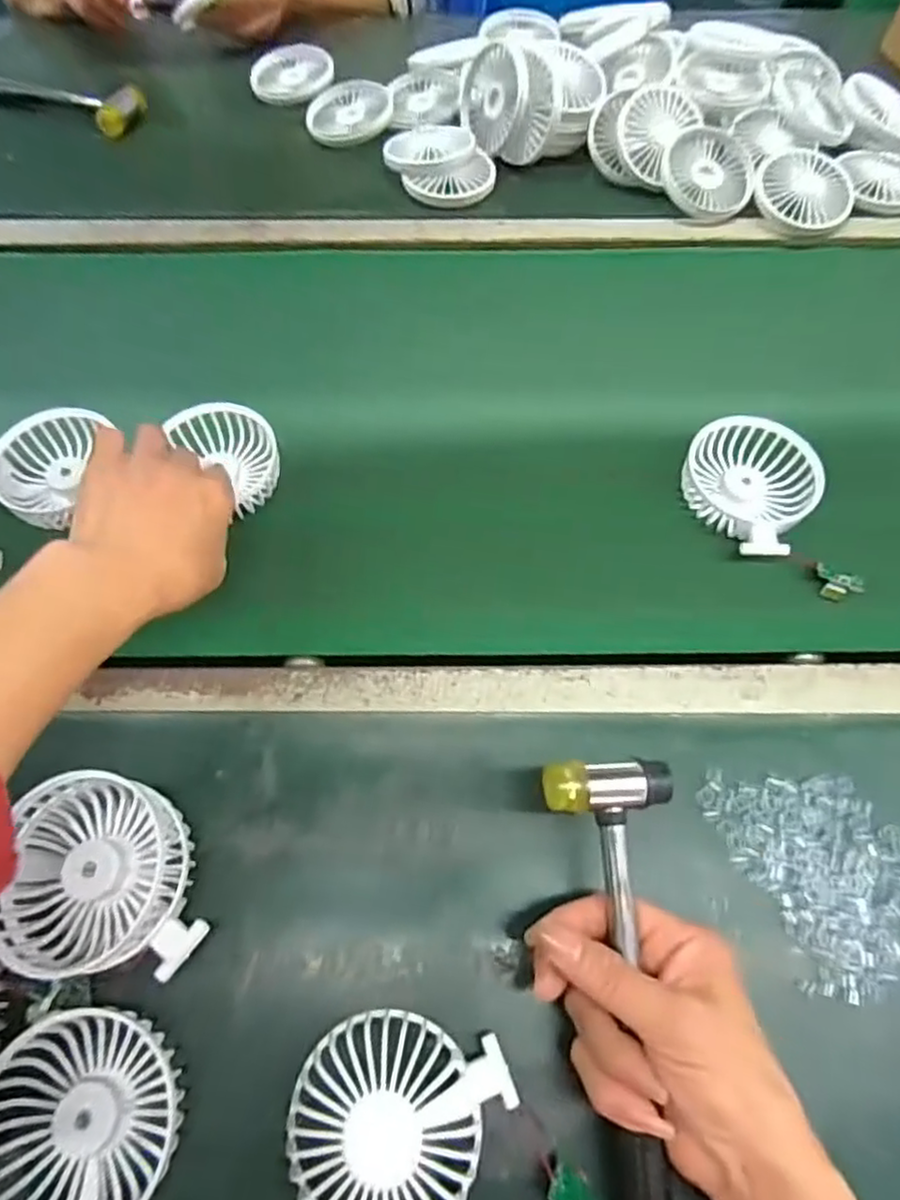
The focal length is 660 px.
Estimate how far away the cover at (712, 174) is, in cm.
60.4
